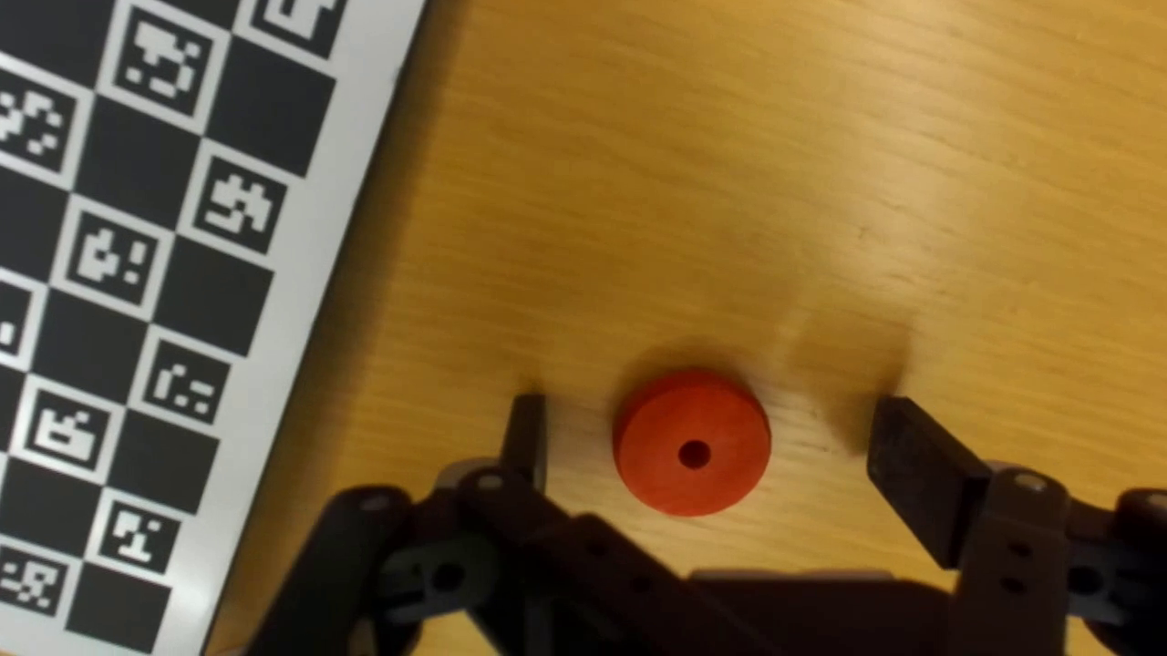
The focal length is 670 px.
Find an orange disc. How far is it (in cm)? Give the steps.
Location: (690, 435)
Edges: (614, 443), (769, 443)
Span in the image = 769 − 614 = 155 px
Real span ≈ 3.7 cm
Distance from the camera = focal length × real span ÷ span in the image = 670 × 3.7 ÷ 155 = 16.0 cm
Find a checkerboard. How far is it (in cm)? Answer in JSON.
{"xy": [192, 107], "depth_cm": 12.7}
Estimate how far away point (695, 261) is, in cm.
15.1
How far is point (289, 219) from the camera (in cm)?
13.4
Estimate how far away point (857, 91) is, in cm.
13.8
